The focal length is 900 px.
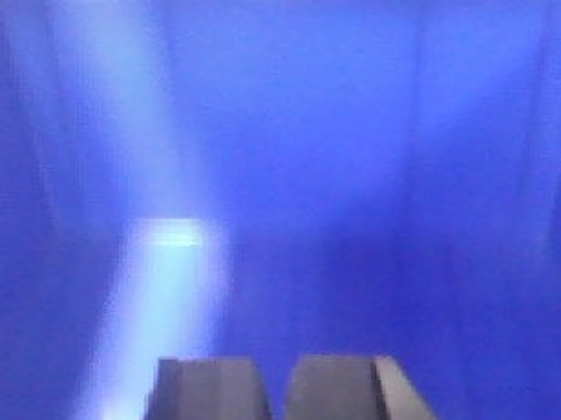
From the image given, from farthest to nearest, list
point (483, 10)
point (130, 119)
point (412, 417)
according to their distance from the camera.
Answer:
point (130, 119) > point (483, 10) > point (412, 417)

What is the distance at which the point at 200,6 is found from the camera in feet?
1.626

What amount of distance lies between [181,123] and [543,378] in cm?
24.8

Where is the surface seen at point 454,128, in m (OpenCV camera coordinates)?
(0.102, -0.048, 0.530)

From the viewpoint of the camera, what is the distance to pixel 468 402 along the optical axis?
0.471 m

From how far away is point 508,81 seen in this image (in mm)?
512

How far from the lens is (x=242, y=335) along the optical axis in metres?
0.510

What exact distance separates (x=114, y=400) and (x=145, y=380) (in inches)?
0.82

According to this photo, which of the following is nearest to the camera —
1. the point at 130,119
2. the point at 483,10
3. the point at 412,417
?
the point at 412,417

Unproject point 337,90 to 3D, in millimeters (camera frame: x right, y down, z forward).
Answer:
(33, -69, 520)

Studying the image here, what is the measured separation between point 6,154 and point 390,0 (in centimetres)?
22.6

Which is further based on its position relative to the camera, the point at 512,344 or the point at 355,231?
the point at 355,231

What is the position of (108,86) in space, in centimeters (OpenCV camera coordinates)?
(-10.0, -7.2, 52.3)

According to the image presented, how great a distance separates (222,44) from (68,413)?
0.215 metres

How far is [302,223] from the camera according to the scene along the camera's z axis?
1.870 feet

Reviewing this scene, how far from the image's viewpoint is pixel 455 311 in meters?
0.523

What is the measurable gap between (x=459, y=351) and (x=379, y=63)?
167 millimetres

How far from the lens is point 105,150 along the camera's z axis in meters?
0.546

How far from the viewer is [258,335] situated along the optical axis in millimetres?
510

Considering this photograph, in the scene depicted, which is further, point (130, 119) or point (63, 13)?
point (130, 119)

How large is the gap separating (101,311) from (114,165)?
90mm

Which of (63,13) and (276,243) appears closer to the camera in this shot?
(63,13)

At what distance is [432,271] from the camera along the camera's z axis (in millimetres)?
551
